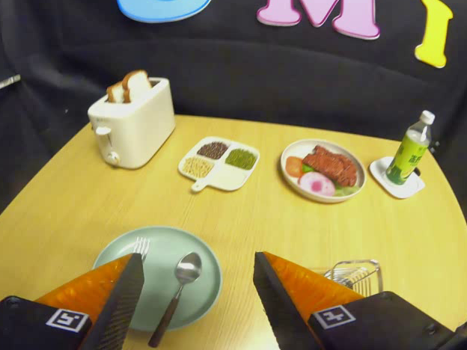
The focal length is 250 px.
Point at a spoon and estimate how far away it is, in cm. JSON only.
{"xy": [176, 294], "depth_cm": 31.7}
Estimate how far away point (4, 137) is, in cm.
74.0
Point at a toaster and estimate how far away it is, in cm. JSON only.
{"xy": [131, 123], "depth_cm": 49.7}
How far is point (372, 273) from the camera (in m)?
0.301
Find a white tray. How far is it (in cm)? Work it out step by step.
Location: (218, 167)
Endpoints: (179, 164), (256, 164)
Span in the image = 256 − 179 = 77 px
Actual span ≈ 17.7 cm
Depth = focal length × actual span ÷ span in the image = 250 × 17.7 ÷ 77 = 57.5 cm
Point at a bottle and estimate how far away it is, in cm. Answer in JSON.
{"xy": [410, 149], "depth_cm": 37.3}
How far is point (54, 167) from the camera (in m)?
0.625
